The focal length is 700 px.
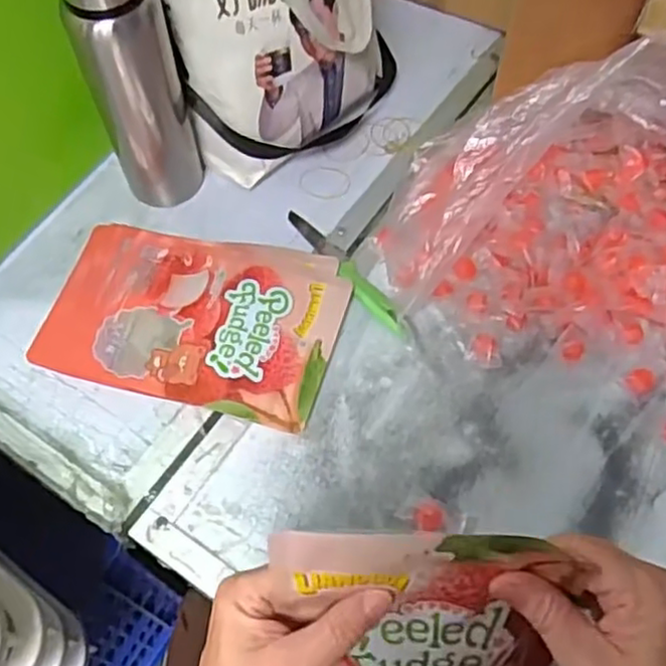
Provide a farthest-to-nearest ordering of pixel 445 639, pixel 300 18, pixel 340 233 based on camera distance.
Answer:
pixel 340 233
pixel 300 18
pixel 445 639

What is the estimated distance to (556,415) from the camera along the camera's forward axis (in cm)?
58.8

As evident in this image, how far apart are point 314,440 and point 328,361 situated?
0.228 ft

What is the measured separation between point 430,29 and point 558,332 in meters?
0.42

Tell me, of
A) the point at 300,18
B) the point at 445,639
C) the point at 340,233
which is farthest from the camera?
the point at 340,233

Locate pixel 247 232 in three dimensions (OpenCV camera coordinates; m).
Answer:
(-0.084, -0.099, 0.690)

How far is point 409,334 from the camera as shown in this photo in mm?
616

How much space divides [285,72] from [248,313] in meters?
0.22

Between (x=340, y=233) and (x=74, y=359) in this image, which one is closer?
(x=74, y=359)

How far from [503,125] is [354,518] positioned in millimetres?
357

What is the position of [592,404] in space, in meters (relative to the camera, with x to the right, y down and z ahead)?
(0.219, 0.061, 0.589)

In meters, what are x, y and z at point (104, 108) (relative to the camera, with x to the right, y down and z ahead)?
(-0.200, -0.196, 0.608)

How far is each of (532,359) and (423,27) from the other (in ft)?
1.45

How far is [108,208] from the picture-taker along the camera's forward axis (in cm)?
71.3

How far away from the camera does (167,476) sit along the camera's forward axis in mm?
573

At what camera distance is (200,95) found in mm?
630

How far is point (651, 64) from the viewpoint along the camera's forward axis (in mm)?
539

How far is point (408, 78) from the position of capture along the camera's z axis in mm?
794

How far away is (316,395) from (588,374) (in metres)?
0.23

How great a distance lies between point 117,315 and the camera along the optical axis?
63.9 centimetres

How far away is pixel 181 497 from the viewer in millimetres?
564

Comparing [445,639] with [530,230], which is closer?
[445,639]
